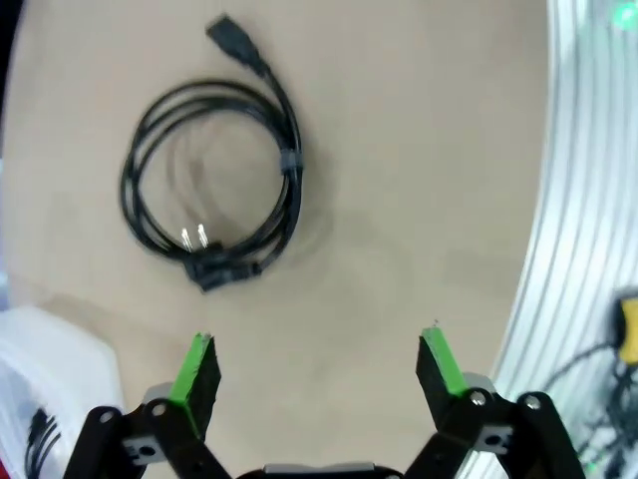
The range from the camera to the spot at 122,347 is 13.6 in.
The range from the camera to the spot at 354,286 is 11.2 in.
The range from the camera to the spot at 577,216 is 14.6 in.
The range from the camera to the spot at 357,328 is 11.5 in.
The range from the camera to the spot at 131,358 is 13.6 in.
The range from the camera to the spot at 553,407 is 3.4 in.
